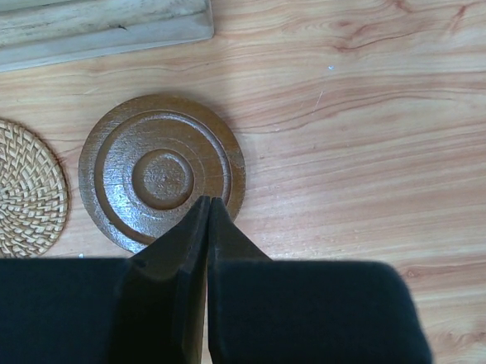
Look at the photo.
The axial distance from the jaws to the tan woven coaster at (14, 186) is 5 centimeters.
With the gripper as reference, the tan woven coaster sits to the left.
